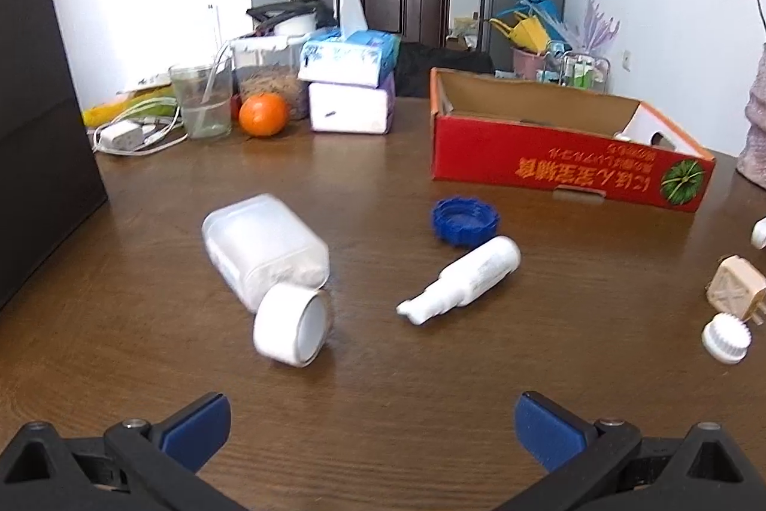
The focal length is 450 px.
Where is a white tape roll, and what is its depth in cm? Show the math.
Position in the image: (291, 325)
Endpoints: (280, 360), (304, 287)
Span in pixels = sqrt((304 - 280)^2 + (360 - 287)^2) = 77 px
Real span: about 4.3 cm
Depth = focal length * real span / span in pixels = 450 * 4.3 / 77 = 25.1 cm
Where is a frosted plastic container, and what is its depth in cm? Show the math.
Position in the image: (261, 247)
Endpoints: (217, 268), (313, 232)
Span in pixels = sqrt((313 - 217)^2 + (268 - 232)^2) = 103 px
Real span: about 7.2 cm
Depth = focal length * real span / span in pixels = 450 * 7.2 / 103 = 31.5 cm
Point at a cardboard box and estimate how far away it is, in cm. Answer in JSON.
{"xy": [497, 130], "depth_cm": 40.6}
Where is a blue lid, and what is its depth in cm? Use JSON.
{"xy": [460, 220], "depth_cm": 37.7}
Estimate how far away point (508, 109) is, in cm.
60.2
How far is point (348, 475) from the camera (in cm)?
20.9
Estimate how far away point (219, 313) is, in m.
0.299
